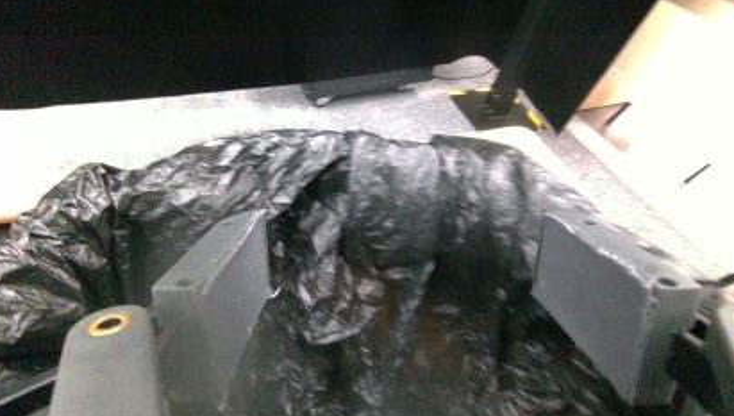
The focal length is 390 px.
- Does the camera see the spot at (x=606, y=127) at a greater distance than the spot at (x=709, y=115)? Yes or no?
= Yes.
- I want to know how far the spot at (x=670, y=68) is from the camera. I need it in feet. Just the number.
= 4.7
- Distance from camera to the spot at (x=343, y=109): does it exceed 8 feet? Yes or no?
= No.
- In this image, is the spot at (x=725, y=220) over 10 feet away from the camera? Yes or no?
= No.
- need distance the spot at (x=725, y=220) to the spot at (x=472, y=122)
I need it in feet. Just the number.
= 3.4
